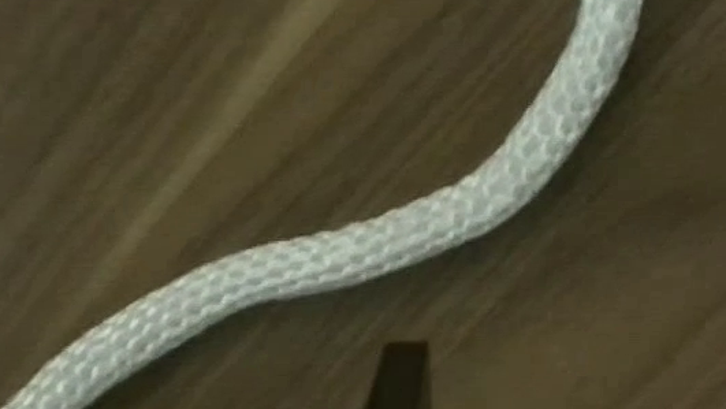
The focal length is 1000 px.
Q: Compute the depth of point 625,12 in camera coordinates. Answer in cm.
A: 21 cm.
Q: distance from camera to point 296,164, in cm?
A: 24 cm.
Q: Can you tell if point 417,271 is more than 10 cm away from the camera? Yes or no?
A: Yes.
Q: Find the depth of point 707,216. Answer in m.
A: 0.23 m.
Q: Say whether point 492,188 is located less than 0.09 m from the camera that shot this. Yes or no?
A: No.
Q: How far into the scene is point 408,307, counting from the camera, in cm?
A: 24 cm.
